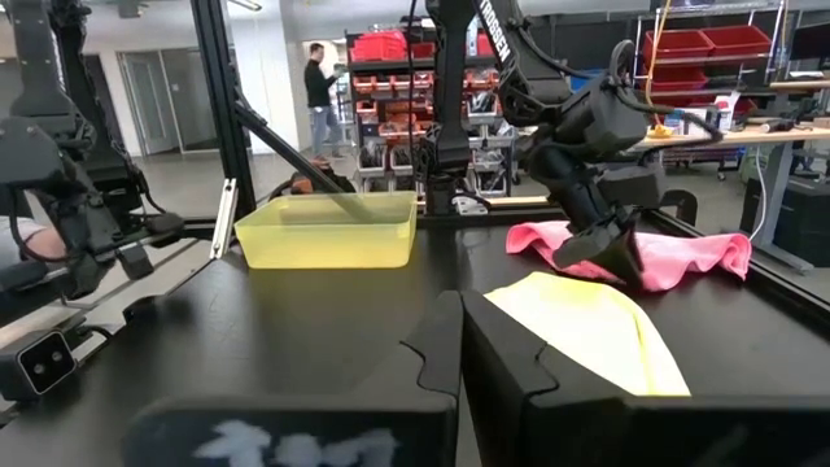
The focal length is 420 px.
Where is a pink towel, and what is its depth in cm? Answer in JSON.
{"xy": [672, 254], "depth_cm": 53.1}
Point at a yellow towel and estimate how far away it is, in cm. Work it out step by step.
Position in the image: (577, 313)
Endpoints: (520, 280), (683, 378)
Size in the image = sqrt((683 - 520)^2 + (378 - 280)^2) = 190 px
Real size ≈ 18.8 cm
Depth = focal length * real size / size in the image = 420 * 18.8 / 190 = 41.6 cm
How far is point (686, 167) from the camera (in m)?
4.113
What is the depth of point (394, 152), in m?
2.216
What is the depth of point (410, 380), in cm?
6.1
